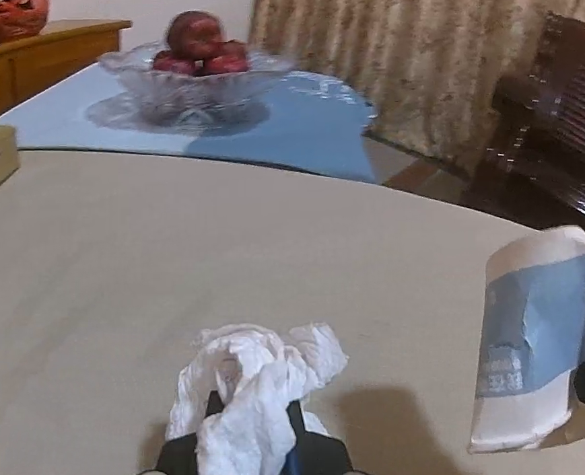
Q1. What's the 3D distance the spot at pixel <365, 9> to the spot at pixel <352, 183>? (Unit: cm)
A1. 190.8 centimetres

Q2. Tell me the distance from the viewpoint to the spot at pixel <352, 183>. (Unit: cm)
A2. 44.6 centimetres

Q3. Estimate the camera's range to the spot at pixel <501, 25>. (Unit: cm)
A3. 160.8 centimetres

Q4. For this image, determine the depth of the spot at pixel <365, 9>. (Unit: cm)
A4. 192.9 centimetres

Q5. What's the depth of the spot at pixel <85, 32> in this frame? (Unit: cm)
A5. 104.5 centimetres

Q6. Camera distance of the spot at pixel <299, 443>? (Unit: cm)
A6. 8.2 centimetres

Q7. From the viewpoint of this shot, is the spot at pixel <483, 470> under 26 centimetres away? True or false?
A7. true

